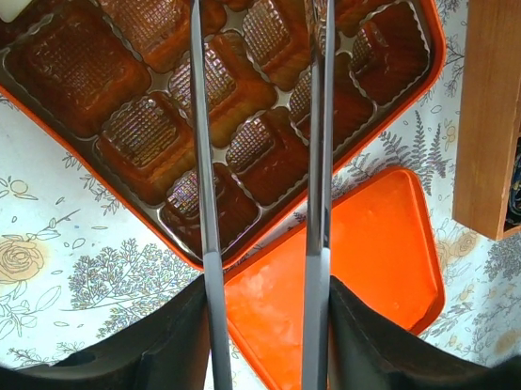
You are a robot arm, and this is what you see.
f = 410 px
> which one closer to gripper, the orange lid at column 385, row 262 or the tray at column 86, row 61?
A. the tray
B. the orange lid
A
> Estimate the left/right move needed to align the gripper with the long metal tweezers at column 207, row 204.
0.8 inches to the left
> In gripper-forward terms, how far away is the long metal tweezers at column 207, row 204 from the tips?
0.3 inches
